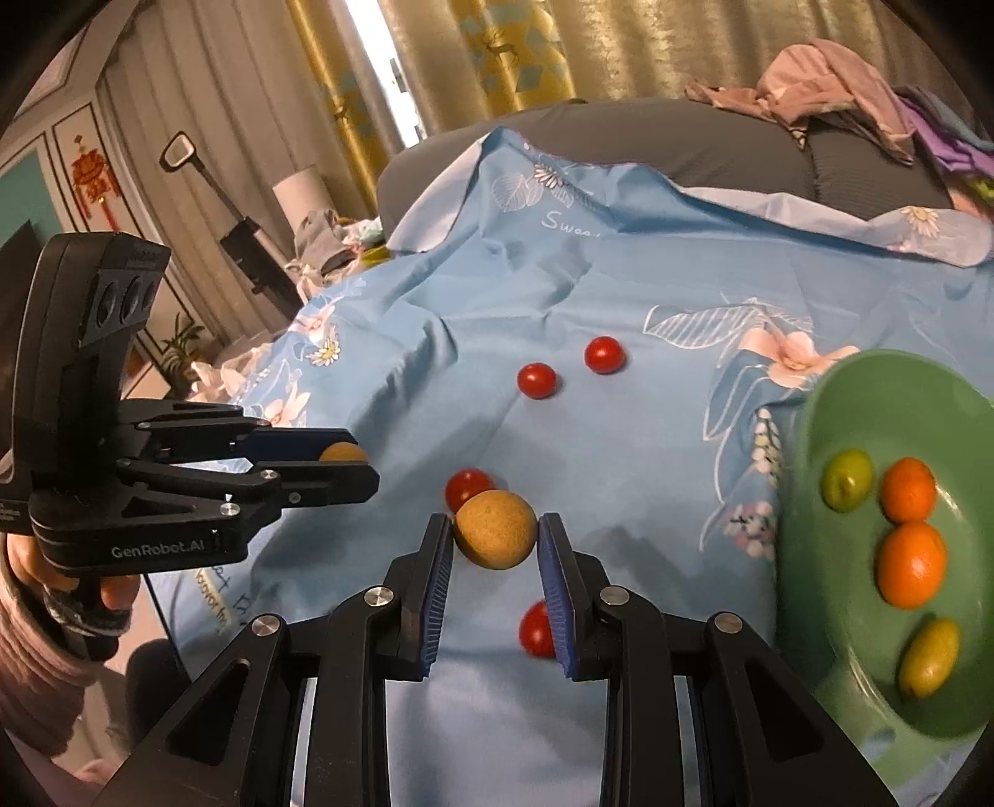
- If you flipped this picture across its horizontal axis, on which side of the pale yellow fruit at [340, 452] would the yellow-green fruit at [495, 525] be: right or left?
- right
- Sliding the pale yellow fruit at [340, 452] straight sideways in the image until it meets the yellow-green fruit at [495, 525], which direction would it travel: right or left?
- right
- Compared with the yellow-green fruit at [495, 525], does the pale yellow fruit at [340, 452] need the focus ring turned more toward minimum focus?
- no
